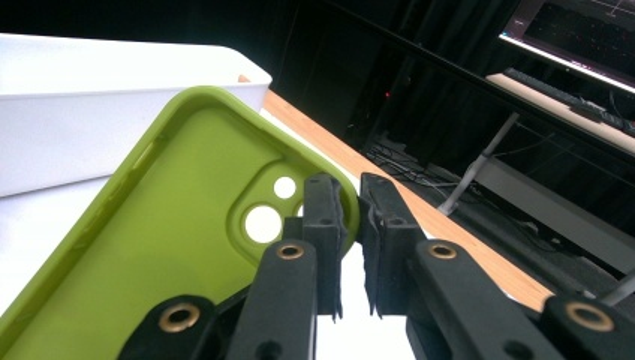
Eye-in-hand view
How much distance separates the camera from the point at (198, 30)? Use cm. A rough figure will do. 123 centimeters
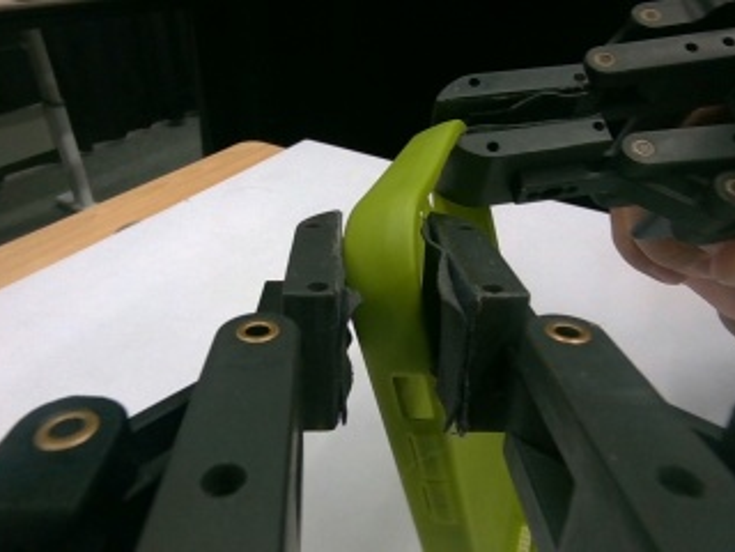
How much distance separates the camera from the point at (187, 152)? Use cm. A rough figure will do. 221 centimeters
